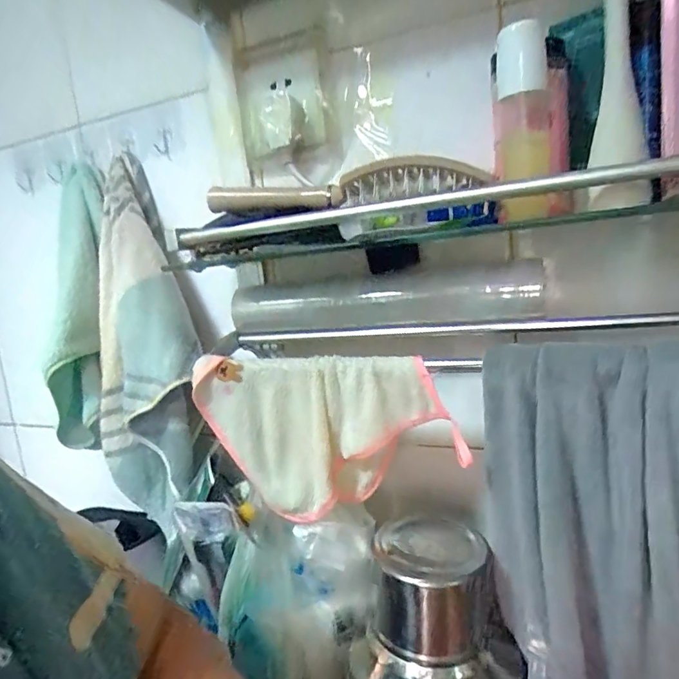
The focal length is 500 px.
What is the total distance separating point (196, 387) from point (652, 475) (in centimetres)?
37.8

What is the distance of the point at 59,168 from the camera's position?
657 millimetres

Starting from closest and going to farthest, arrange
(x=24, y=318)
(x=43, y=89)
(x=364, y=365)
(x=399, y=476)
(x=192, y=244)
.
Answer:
(x=364, y=365) < (x=192, y=244) < (x=399, y=476) < (x=43, y=89) < (x=24, y=318)

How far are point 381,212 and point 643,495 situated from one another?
266 millimetres

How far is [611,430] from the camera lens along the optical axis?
1.076 ft

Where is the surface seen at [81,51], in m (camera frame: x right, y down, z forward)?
(-0.323, -0.361, 0.623)

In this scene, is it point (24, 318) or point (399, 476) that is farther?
point (24, 318)

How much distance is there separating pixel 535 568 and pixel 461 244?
0.283 metres

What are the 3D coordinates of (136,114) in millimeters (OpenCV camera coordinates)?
(-247, -274, 605)

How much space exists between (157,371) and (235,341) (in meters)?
0.087

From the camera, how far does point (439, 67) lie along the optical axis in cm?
45.3

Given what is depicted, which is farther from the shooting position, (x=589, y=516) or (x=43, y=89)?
(x=43, y=89)

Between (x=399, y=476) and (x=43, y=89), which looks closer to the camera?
(x=399, y=476)

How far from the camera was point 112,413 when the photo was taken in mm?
575

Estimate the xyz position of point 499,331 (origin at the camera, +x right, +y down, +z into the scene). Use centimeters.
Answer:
(13.9, -0.7, 43.1)

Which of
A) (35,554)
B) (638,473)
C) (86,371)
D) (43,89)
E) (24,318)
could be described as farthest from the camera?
(24,318)

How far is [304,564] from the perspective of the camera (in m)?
0.467

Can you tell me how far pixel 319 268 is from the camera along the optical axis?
537 millimetres

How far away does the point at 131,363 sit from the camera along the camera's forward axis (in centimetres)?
55.3

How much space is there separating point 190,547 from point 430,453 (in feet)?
0.842

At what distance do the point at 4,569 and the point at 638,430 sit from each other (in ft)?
1.183

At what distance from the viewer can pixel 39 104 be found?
0.675 m

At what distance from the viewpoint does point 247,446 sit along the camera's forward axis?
0.466m
